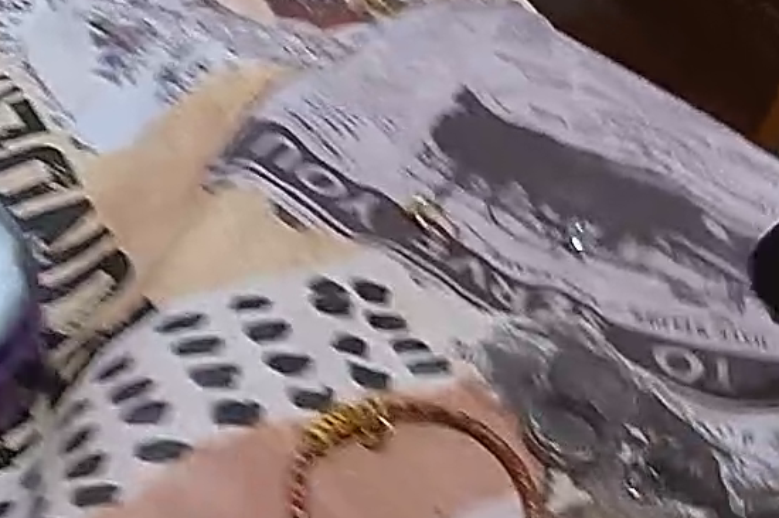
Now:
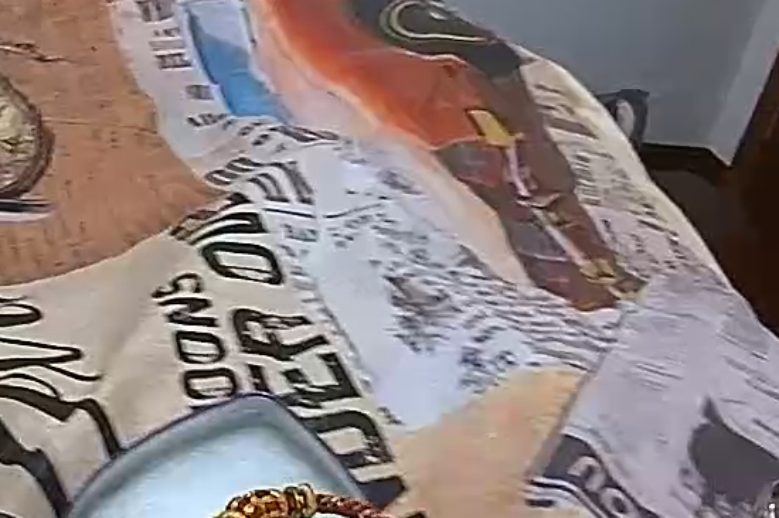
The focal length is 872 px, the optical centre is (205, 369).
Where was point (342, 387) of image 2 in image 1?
[28, 126]
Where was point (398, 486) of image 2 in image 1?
[84, 208]
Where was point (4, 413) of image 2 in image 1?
out of view
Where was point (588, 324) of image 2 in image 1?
[328, 38]
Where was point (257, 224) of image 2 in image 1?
out of view
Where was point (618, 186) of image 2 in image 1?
out of view
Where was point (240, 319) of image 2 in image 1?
out of view
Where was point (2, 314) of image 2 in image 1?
out of view
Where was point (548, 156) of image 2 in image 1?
out of view
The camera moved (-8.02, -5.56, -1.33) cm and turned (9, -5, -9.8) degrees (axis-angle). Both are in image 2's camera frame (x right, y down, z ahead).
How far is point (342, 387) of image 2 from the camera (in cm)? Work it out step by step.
In image 1: (28, 126)
Lens distortion: too large to triangulate
Estimated depth ~ 34.3 cm
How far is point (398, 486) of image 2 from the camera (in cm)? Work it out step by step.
In image 1: (84, 208)
Lens distortion: small
Without the rotation = (84, 208) rotated by (-9, 5, 9.8) degrees = (179, 336)
Shift in x = 179 - 398 = -219 px
Pixels from centre = 179 - 205 = -26 px
Depth = (focal length * move right - pixels from centre * move ahead) / shift = (872 * (-8.02) - (-26) * (-1.33)) / (-219) = (-6993.44 - 34.58) / (-219) = -7028.02 / (-219) = 32.1 cm
